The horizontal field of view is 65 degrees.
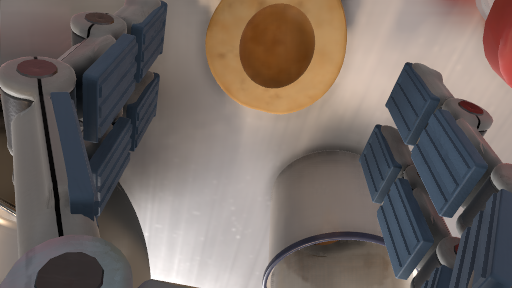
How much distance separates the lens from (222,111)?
25.6cm

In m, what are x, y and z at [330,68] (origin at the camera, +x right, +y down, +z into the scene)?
(0.036, -0.037, 0.196)

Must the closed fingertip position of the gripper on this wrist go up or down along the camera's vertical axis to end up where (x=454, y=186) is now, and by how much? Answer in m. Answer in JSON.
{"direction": "down", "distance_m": 0.025}

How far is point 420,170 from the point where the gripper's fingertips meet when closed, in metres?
0.055

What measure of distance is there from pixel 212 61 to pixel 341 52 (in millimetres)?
62

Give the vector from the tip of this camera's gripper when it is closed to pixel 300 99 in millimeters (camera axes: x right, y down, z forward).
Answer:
(16, -9, 59)

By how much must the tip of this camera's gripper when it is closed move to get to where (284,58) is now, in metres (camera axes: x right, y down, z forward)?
(0.008, -0.030, 0.060)

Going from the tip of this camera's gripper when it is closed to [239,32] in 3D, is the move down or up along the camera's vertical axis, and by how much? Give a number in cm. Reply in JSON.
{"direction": "up", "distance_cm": 3.8}

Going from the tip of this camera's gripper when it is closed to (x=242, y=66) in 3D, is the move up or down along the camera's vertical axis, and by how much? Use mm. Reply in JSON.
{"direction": "up", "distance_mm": 24}

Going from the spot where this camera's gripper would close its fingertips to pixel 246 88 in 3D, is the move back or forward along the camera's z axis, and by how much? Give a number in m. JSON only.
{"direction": "forward", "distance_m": 0.057}

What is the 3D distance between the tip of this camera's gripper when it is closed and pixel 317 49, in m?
0.057

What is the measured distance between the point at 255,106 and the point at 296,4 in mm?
55

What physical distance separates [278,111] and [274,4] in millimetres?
53

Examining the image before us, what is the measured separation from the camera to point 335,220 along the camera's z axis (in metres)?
0.214

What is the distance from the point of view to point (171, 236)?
325 millimetres

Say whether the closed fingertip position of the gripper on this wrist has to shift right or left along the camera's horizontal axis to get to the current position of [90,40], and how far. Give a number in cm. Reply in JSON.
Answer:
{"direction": "left", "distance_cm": 5.0}

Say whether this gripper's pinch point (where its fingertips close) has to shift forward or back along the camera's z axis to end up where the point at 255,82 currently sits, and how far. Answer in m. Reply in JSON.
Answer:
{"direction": "forward", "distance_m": 0.055}

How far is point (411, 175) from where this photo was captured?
13.9cm

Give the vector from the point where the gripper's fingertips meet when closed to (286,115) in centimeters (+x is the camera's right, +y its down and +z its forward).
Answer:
(1.3, -0.4, 10.7)

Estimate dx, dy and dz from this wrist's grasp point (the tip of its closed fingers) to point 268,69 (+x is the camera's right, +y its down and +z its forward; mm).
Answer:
(0, -25, 61)
